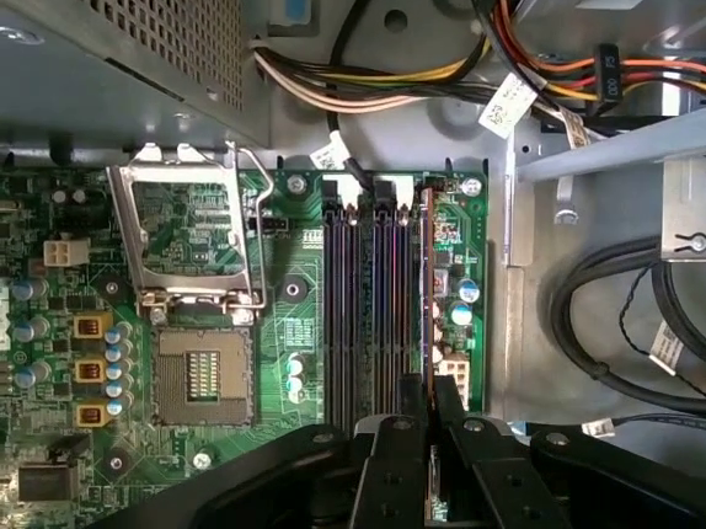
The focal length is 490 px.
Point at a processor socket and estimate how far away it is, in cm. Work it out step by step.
Location: (197, 369)
Opposite edges: (155, 376), (251, 376)
Apparent size = 251 - 155 = 96 px
Actual size ~ 4.0 cm
Distance from the camera = focal length * actual size / apparent size = 490 * 4.0 / 96 = 20.4 cm
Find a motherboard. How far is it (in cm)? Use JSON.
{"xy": [295, 308], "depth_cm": 20.2}
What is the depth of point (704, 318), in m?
0.219
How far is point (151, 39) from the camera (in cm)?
10.2
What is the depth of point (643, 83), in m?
0.185
